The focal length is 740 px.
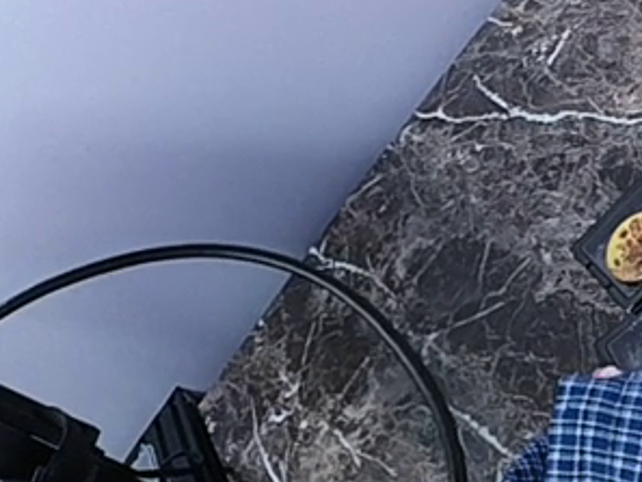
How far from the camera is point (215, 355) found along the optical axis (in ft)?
2.488

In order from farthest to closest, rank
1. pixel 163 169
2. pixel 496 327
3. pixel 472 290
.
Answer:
1. pixel 163 169
2. pixel 472 290
3. pixel 496 327

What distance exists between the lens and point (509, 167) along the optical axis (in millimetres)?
536

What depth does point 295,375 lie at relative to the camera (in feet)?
2.002

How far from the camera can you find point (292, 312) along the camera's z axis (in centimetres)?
66.9

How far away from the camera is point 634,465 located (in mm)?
179

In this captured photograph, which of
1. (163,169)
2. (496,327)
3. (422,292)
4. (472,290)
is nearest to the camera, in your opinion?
(496,327)

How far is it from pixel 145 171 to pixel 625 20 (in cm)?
42.6

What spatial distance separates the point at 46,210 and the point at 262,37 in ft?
0.807

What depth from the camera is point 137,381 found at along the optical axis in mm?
740

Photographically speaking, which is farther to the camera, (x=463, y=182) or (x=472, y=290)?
(x=463, y=182)

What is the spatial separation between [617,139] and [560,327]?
0.140 meters

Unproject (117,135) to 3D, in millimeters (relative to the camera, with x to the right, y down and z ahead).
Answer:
(-180, -96, 641)

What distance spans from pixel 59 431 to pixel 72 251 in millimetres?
427

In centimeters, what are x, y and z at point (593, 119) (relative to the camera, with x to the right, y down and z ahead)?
(18.9, -8.9, 49.3)

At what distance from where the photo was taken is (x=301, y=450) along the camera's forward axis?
549 mm

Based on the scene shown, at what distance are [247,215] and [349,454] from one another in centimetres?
27.7

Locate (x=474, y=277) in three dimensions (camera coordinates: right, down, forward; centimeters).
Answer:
(10.5, 2.5, 50.1)

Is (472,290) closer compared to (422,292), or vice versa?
(472,290)

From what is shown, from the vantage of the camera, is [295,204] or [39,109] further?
[295,204]

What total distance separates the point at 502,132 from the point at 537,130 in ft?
0.119

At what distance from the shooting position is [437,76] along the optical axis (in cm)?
70.9

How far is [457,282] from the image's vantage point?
20.21 inches
